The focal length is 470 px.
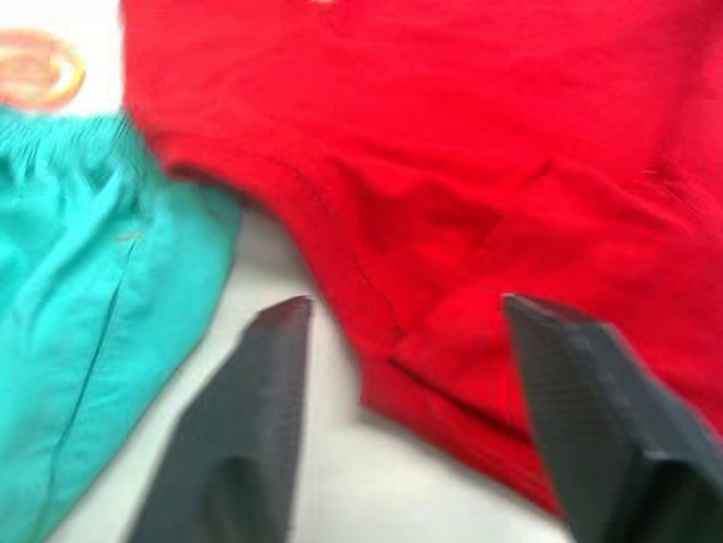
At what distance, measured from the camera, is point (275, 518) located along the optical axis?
0.205 feet

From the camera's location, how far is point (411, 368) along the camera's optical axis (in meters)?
0.153

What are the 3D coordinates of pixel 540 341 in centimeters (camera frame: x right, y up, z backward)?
(3.0, -1.2, -8.0)

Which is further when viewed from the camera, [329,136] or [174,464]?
[329,136]

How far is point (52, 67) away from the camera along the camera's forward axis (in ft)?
0.913

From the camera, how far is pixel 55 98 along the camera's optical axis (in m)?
0.255

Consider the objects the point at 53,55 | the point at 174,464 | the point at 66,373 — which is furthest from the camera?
the point at 53,55

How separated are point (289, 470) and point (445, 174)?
150 mm

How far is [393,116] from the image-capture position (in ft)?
0.704

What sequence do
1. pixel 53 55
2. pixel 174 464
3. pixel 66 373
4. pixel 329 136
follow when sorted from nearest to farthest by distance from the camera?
pixel 174 464
pixel 66 373
pixel 329 136
pixel 53 55

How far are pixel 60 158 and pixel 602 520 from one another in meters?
0.226

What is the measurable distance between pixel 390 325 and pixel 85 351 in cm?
9.8

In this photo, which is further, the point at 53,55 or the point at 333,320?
the point at 53,55

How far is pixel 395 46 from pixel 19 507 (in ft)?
0.800

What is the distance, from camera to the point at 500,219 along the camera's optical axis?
184mm

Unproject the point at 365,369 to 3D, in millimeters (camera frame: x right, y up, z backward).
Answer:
(1, -32, -154)

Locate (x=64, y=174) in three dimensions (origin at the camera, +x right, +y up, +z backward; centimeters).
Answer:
(-12.5, 4.1, -19.5)

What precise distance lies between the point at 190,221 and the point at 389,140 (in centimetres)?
8.9

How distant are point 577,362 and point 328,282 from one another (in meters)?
0.112

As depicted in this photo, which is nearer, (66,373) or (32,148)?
(66,373)

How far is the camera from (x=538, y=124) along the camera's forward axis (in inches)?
8.58

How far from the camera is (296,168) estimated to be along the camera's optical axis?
179 millimetres

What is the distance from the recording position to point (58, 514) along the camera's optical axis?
0.396ft
